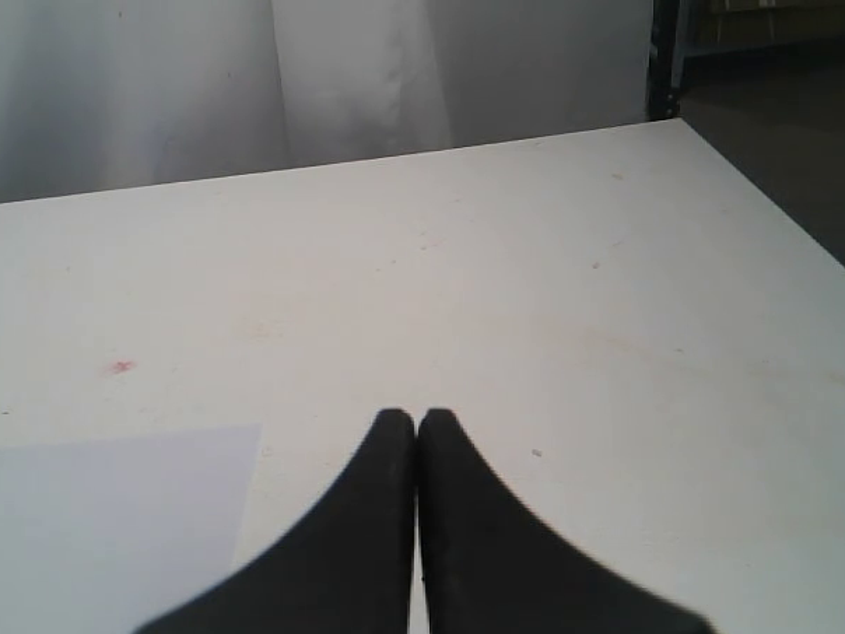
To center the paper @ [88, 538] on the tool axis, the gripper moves 5.9 inches to the left and 5.7 inches down.
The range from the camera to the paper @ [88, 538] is 13.0 inches.
